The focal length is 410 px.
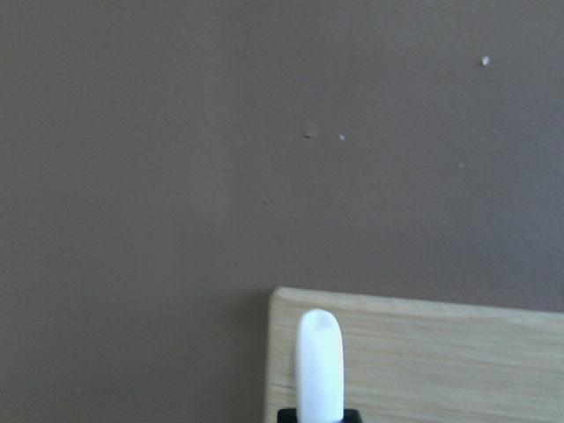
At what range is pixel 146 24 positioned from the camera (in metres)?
0.217

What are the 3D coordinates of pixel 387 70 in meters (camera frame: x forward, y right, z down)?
(0.195, 0.050, -0.067)

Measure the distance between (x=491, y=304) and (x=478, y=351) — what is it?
0.086 ft

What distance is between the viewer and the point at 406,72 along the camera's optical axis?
0.194 m

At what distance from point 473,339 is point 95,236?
194 millimetres

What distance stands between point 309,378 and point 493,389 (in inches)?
3.33

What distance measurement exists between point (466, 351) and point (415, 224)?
59mm

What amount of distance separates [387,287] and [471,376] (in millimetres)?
50

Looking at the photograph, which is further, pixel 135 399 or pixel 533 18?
pixel 135 399

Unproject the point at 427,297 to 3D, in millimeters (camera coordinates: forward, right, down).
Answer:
(192, 68, 41)

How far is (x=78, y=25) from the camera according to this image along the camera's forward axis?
0.733ft

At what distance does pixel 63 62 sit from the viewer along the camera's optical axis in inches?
8.87

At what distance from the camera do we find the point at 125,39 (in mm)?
219

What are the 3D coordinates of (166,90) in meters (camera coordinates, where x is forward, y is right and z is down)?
(0.215, -0.061, -0.063)

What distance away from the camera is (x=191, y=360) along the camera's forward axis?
8.36 inches

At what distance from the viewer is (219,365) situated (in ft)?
0.687

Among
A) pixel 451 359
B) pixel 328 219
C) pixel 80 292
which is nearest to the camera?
pixel 451 359

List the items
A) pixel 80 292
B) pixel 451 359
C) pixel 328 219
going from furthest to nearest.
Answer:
pixel 80 292 → pixel 328 219 → pixel 451 359

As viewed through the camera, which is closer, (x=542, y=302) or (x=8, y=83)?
(x=542, y=302)

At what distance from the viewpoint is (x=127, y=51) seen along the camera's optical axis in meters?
0.219

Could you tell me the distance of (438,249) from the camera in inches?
7.54

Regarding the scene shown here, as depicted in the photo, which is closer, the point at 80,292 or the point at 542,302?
the point at 542,302

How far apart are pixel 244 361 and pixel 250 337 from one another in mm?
13
